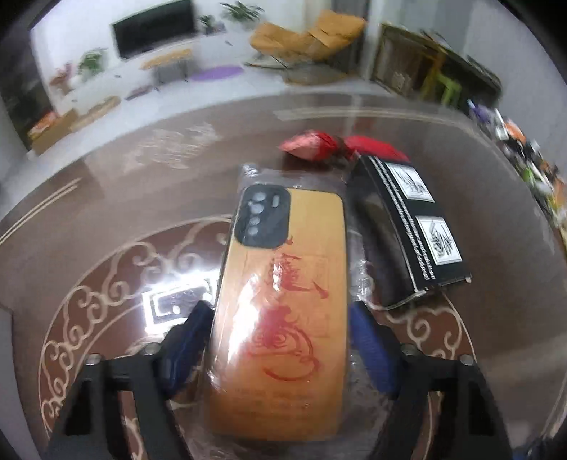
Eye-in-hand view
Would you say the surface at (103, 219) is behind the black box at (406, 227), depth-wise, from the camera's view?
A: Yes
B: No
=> A
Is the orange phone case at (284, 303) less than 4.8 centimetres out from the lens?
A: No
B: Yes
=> A
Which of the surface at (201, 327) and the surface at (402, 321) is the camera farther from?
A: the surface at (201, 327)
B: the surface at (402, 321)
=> B
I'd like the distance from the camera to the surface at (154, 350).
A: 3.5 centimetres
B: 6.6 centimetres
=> B
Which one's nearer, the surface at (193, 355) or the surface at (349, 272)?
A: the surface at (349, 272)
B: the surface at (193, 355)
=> B
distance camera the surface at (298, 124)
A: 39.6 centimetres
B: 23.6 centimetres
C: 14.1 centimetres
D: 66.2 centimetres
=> B
